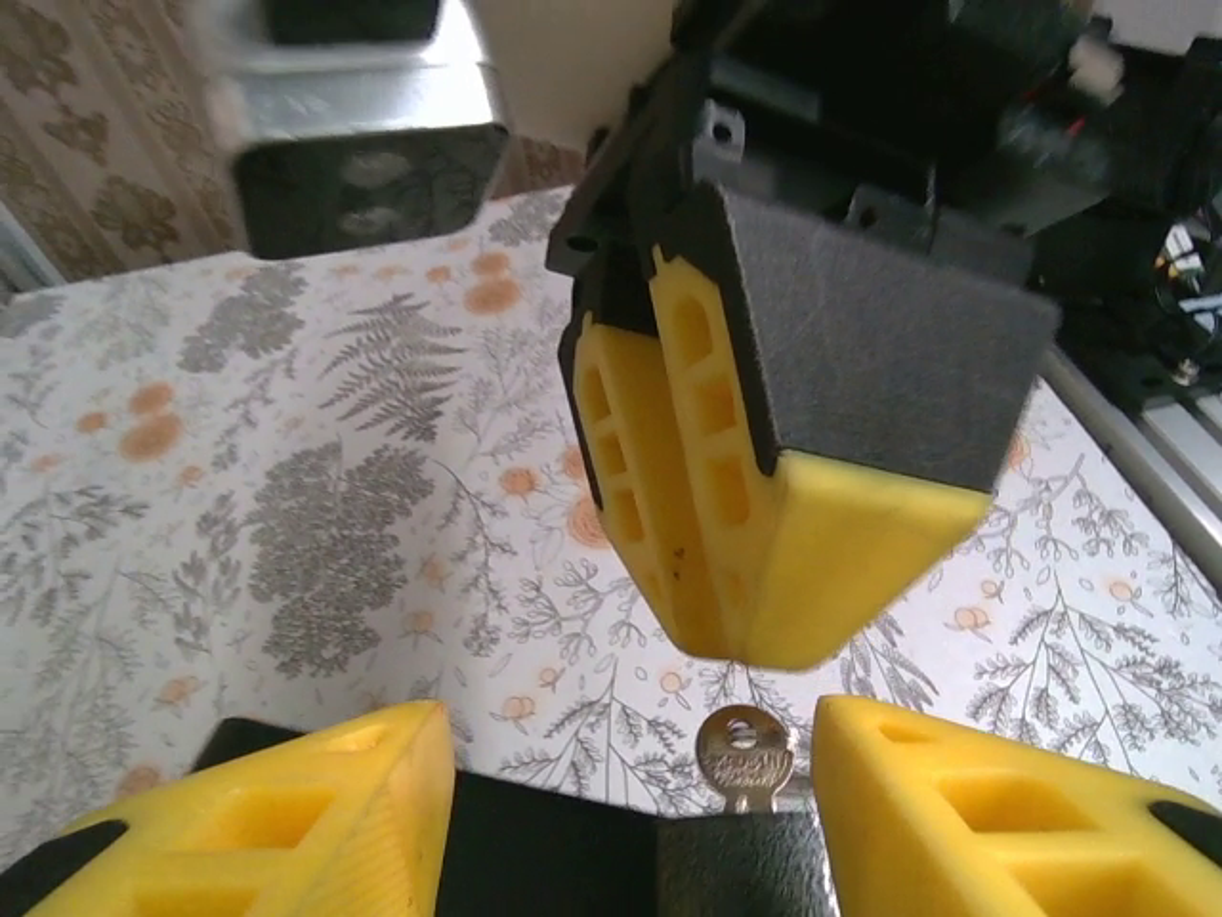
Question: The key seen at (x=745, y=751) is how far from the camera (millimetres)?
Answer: about 121 millimetres

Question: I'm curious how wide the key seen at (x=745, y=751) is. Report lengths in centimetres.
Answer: about 1.5 centimetres

